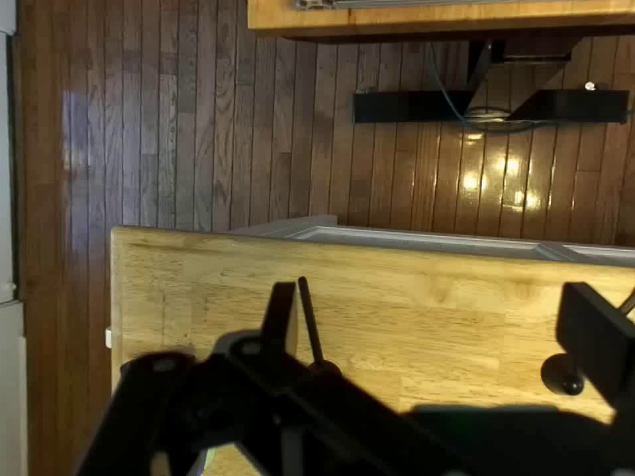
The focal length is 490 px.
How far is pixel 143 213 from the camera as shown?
1.543 meters

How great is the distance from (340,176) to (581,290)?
124.5cm

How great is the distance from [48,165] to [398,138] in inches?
44.97

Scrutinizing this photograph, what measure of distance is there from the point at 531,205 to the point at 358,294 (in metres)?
1.003

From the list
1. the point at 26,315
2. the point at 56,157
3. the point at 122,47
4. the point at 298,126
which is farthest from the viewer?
the point at 26,315

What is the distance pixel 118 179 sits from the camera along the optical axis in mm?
1556

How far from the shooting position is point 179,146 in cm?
148.8

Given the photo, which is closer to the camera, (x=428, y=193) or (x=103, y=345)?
(x=428, y=193)

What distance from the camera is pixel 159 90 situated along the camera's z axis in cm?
148.8

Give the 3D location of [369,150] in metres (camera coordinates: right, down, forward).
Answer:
(0.146, -0.243, 1.347)

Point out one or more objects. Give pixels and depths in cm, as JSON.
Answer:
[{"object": "toy-car-side ladle", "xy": [310, 322], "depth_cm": 43.7}, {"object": "plate-side ladle", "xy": [561, 375], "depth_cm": 38.8}]

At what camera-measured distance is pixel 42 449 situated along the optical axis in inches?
70.52

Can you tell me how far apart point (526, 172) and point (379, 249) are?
0.990 metres

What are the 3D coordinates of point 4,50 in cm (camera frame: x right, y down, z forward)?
(-99.9, -60.0, 160.4)

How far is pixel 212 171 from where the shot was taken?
1.467 metres

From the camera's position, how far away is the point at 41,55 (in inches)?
62.39

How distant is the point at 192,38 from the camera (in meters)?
1.444
